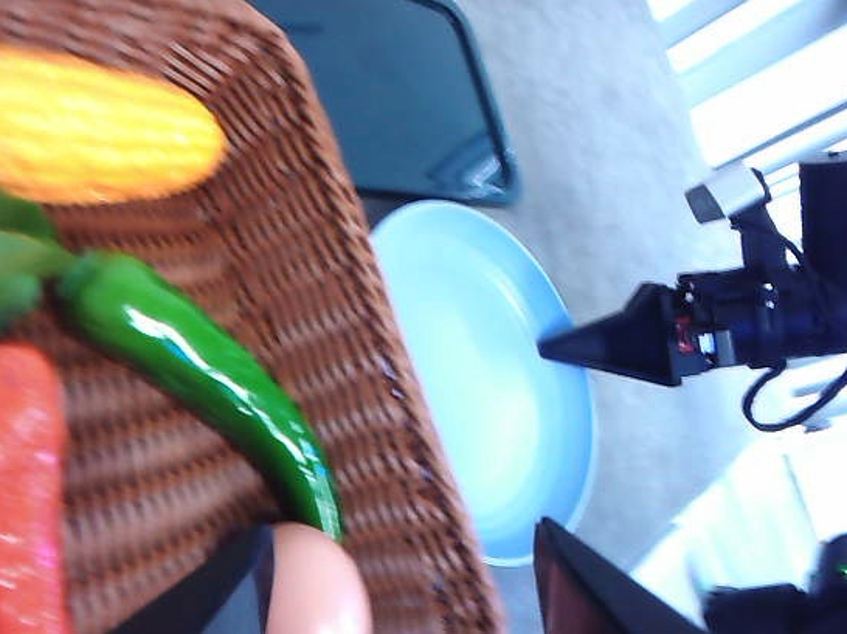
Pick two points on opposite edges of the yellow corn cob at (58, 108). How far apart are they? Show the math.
Physical span ≈ 4.5 cm
Opposite edges: (44, 200), (67, 56)
Span in pixels = sqrt((67 - 44)^2 + (200 - 56)^2) = 146 px
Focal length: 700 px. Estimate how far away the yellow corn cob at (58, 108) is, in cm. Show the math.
Distance from the camera = focal length * physical span / span in pixels = 700 * 4.5 / 146 = 21.6 cm
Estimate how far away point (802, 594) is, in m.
0.520
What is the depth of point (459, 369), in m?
0.410
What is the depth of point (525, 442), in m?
0.436
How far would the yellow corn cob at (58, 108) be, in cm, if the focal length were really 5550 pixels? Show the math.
Distance from the camera = focal length * physical span / span in pixels = 5550 * 4.5 / 146 = 171.1 cm
